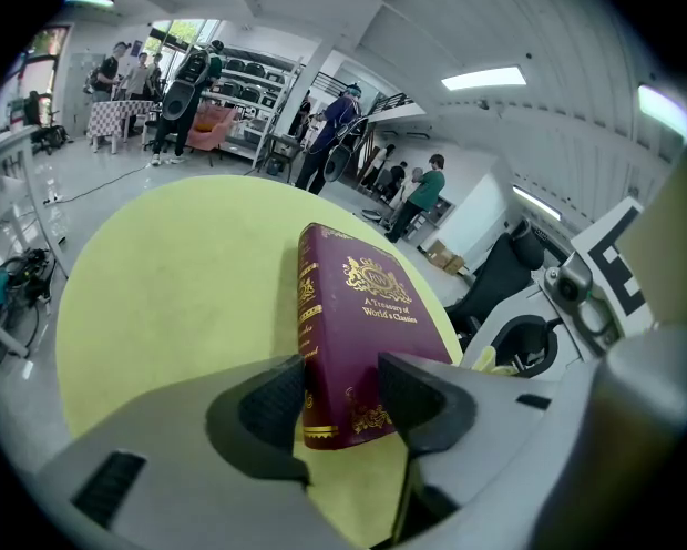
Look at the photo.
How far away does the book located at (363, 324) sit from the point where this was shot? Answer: 12.9 centimetres
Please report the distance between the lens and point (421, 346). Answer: 14.7 centimetres
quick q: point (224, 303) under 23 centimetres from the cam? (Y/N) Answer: Y
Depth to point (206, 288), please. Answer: 12.0 centimetres
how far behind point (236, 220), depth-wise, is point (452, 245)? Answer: 329.8 centimetres
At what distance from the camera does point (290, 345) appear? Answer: 13.1 centimetres
